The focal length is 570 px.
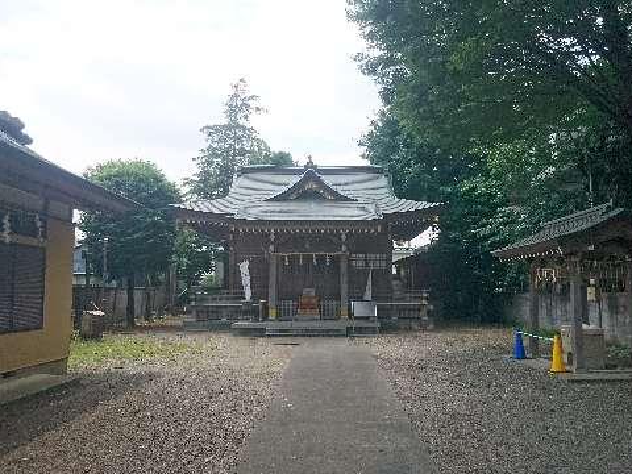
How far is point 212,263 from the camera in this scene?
41231 millimetres

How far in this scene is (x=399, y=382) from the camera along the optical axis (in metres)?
10.3

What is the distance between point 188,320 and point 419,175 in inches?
591

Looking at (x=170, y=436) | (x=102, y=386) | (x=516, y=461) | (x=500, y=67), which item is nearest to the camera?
(x=516, y=461)

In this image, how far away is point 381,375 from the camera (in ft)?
36.2

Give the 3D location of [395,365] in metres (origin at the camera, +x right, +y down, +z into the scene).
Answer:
(1.75, 2.82, 12.53)

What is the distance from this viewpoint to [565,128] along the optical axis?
49.7 feet

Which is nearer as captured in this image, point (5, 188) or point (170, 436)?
point (170, 436)

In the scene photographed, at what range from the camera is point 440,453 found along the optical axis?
5786 millimetres

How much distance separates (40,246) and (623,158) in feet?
43.7

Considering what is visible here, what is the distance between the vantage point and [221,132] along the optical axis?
141 feet

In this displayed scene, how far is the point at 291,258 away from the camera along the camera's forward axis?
24.1 metres

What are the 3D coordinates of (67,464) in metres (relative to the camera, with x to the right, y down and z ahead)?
(-2.33, 2.14, 5.47)

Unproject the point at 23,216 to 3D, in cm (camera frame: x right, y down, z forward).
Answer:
(-484, -34, 964)

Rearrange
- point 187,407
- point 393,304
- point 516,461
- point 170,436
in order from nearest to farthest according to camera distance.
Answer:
point 516,461, point 170,436, point 187,407, point 393,304

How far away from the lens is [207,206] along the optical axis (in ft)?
79.4

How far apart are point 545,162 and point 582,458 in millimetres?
12931

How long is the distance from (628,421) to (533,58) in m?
7.81

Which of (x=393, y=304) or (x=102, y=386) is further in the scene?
(x=393, y=304)

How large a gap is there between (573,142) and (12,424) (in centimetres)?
1453

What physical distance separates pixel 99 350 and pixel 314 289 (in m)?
10.5

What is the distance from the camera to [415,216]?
891 inches

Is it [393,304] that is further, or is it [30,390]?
[393,304]
